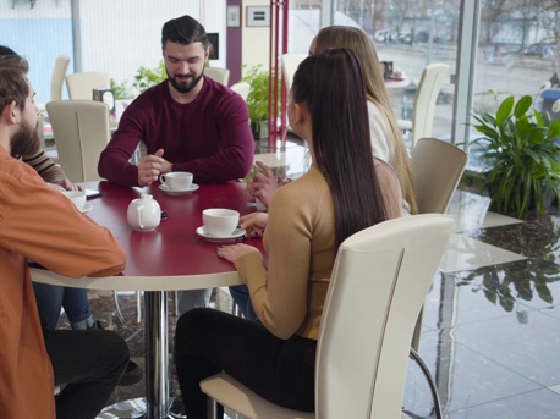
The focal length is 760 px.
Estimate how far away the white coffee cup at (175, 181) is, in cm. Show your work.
Opposite edges: (162, 179), (193, 179)
Physical span ≈ 10.8 cm
Apparent span = 193 - 162 = 31 px
Depth = focal length * physical span / apparent span = 760 * 10.8 / 31 = 264.8 cm
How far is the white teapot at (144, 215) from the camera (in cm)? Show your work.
Opposite edges: (144, 195), (144, 231)
Physical span ≈ 10.2 cm
Apparent span = 231 - 195 = 36 px
Depth = focal length * physical span / apparent span = 760 * 10.2 / 36 = 215.3 cm
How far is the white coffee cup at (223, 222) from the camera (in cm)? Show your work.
Opposite edges: (202, 219), (239, 219)
Physical span ≈ 9.9 cm
Apparent span = 239 - 202 = 37 px
Depth = focal length * physical span / apparent span = 760 * 9.9 / 37 = 203.4 cm
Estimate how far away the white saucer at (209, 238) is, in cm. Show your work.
Opposite edges: (195, 233), (245, 235)
Physical span ≈ 13.3 cm
Apparent span = sqrt((245 - 195)^2 + (235 - 233)^2) = 50 px
Depth = focal length * physical span / apparent span = 760 * 13.3 / 50 = 202.2 cm
